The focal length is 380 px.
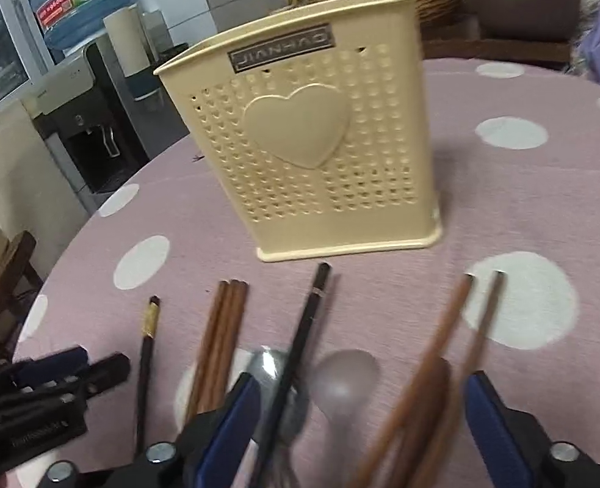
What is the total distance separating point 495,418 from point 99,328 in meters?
0.318

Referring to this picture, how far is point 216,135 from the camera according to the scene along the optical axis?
20.9 cm

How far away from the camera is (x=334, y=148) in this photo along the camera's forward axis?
201 millimetres

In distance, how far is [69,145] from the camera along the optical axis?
0.948 metres

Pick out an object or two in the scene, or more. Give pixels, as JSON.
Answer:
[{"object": "water dispenser", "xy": [80, 124]}]

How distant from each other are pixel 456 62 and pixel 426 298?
45.6 centimetres

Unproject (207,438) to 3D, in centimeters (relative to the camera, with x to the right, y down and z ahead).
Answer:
(-2.5, 4.7, 8.2)

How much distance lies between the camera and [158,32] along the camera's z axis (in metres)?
0.875

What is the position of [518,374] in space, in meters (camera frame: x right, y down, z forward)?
(0.105, 0.063, 0.153)

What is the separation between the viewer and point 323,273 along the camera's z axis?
0.227 metres

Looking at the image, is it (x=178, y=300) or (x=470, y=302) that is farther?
(x=178, y=300)

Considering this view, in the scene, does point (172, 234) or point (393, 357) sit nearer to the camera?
point (393, 357)

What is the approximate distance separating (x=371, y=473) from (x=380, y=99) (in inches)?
7.03

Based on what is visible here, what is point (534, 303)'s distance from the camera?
0.177m

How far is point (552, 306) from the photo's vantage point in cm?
17.1

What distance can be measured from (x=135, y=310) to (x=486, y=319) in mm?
266

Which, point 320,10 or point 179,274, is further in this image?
point 179,274

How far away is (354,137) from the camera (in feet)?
0.639
